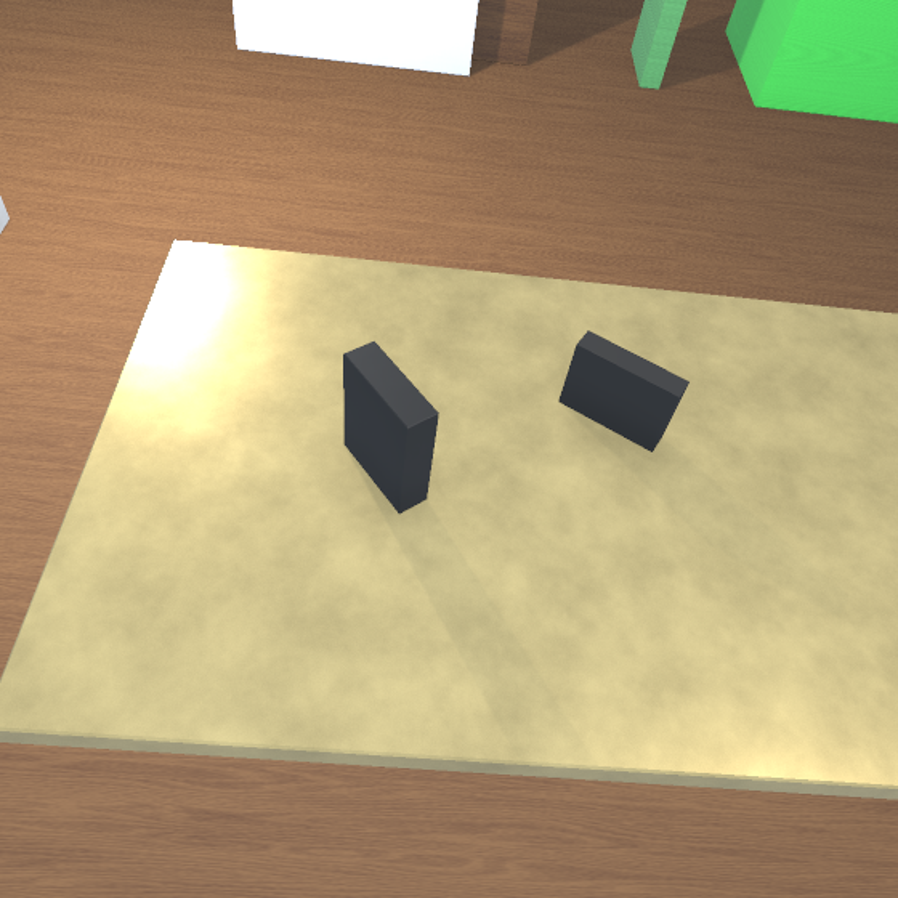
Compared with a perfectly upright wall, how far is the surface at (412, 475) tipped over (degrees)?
0
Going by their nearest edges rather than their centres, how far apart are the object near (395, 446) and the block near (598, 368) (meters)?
0.180
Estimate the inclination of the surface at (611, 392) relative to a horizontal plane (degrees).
90
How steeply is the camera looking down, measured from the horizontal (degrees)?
52
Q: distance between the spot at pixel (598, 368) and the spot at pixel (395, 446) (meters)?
0.220
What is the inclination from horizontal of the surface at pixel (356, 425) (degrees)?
90
